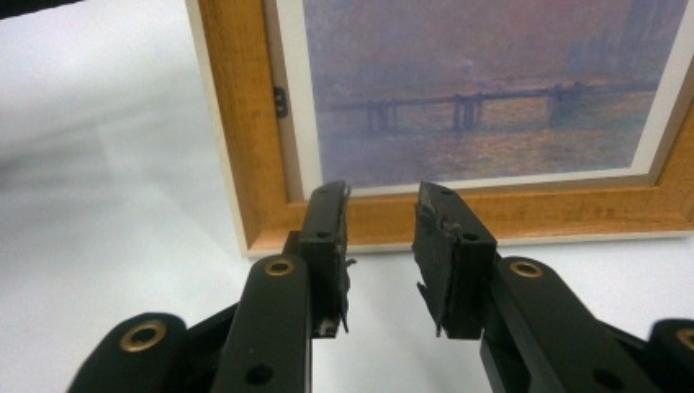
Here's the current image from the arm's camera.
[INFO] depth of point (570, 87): 0.159 m
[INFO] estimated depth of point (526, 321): 0.057 m
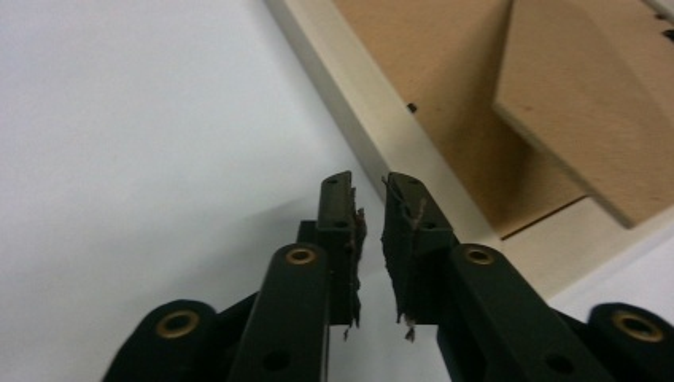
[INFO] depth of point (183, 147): 0.144 m
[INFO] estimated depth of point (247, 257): 0.125 m
